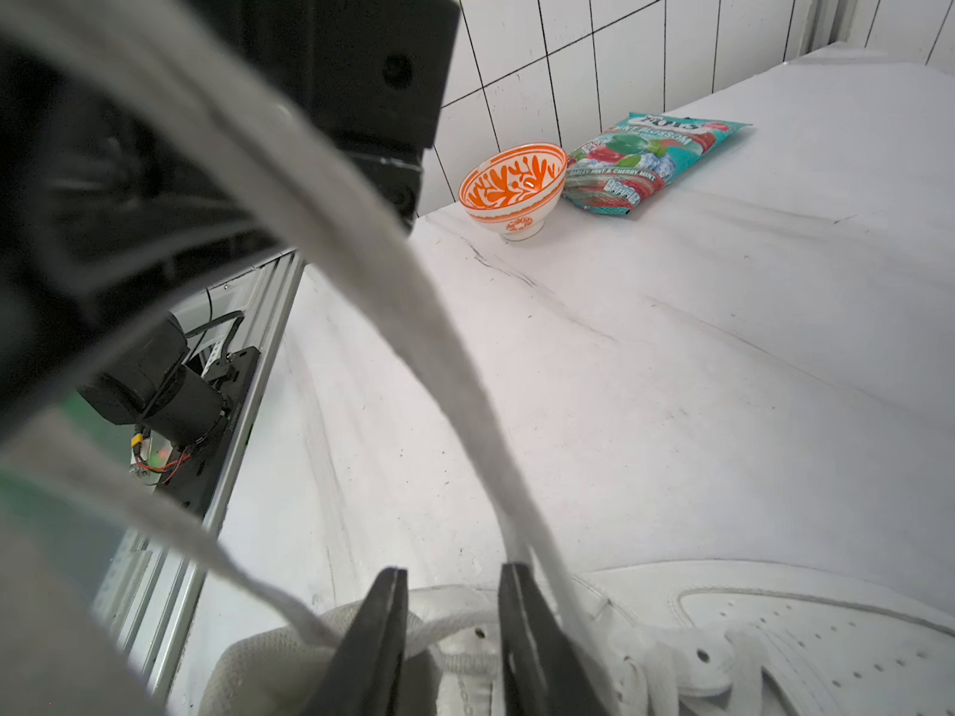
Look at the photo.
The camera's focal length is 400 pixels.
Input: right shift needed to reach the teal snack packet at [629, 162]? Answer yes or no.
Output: yes
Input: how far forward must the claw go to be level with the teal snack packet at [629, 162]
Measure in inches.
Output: About 15.0 in.
